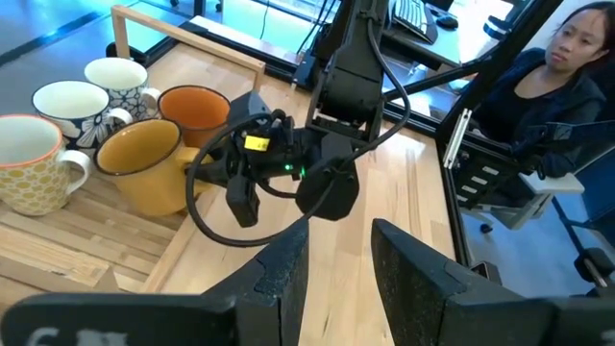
How far off is the point at x=508, y=206 from whoever took this picture, in meters? 1.364
Determine whether the point at x=596, y=170 or the person at pixel x=548, y=86 is closer to the camera. person at pixel x=548, y=86
The point at x=521, y=305 — depth, in meters? 0.041
please estimate depth for the point at x=160, y=31
[meters] 0.496
